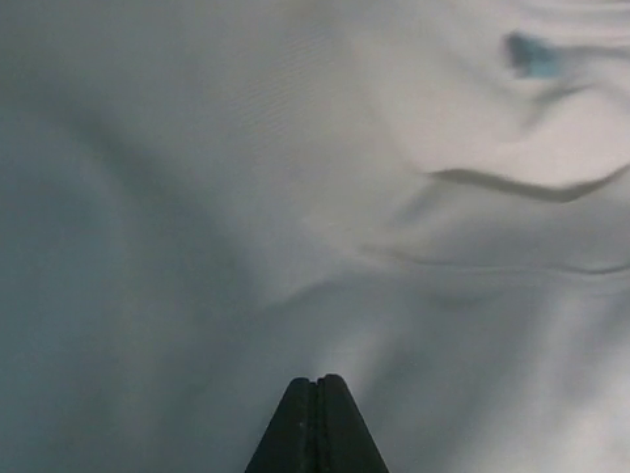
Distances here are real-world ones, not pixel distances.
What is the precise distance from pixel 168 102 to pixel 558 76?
10.5cm

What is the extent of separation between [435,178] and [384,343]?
1.77 inches

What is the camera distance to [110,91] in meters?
0.097

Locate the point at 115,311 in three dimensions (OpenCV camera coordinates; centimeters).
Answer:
(-4.0, 1.5, 10.2)

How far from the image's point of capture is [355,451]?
0.215ft

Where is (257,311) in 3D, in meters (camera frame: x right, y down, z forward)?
(-0.013, 0.017, 0.114)

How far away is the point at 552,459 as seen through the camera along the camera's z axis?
123 mm

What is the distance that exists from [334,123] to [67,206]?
5.9cm

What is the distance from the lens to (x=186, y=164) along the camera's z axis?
0.106 m

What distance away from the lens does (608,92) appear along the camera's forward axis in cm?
14.3

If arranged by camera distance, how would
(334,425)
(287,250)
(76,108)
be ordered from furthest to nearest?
(287,250) → (76,108) → (334,425)

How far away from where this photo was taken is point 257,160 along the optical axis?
0.112 metres

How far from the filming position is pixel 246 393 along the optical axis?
0.357 ft

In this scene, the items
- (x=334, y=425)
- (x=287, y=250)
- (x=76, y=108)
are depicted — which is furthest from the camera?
(x=287, y=250)

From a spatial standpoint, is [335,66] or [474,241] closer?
[335,66]

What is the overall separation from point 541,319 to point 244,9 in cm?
10.4

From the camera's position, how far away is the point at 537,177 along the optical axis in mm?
145

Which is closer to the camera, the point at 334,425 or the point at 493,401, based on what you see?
the point at 334,425

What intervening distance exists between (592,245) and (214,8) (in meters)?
0.121

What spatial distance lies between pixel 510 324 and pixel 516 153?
0.046 meters

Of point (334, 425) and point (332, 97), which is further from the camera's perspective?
point (332, 97)

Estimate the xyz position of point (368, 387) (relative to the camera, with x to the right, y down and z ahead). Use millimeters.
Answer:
(12, 35, 120)

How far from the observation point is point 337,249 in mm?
126
